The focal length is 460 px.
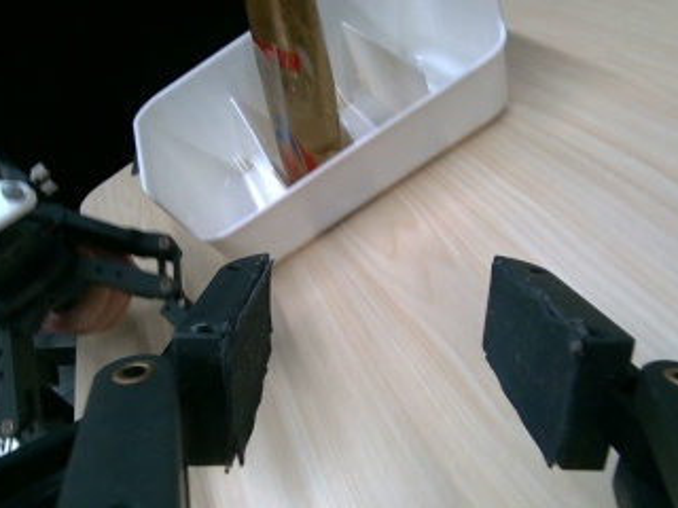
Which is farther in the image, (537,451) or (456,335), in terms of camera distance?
(456,335)

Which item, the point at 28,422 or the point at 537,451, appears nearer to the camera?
the point at 537,451

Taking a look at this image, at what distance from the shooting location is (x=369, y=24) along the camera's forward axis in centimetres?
36.6

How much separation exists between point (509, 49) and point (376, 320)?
242 mm

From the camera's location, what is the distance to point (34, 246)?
0.219 meters

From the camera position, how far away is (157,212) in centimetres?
43.0

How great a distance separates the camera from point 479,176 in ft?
0.931

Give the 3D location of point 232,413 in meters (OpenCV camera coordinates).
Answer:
(-0.017, 0.025, 0.072)

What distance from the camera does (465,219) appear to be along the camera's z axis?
26.9 cm

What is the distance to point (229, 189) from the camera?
0.382 m

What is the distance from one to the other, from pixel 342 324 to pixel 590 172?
6.32 inches

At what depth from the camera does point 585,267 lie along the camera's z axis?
221 mm

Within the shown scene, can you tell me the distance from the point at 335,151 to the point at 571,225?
141 millimetres

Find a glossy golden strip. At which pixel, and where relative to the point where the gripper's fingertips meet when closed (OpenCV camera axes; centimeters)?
[295, 75], offset (-3.2, -11.0, 14.7)

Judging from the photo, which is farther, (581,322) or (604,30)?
(604,30)

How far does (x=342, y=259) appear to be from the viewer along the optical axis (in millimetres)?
292

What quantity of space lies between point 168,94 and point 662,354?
1.122ft

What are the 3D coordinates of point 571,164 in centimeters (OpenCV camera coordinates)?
(13.1, -5.1, 26.1)
